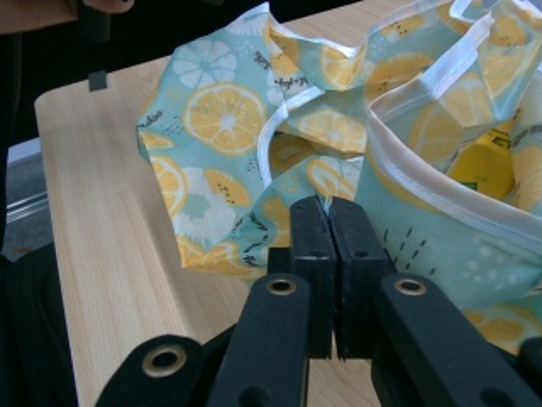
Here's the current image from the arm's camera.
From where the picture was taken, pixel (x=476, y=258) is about 8.7 centimeters away.
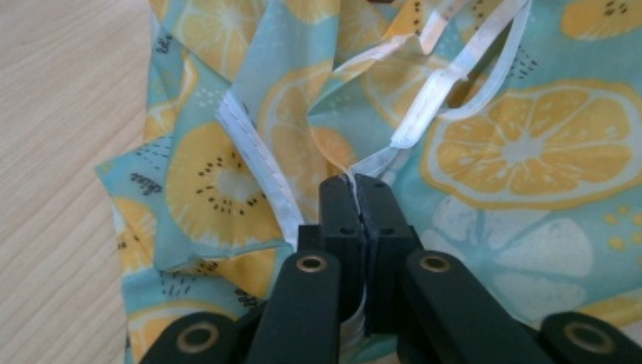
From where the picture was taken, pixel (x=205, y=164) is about 12.1 centimeters away.
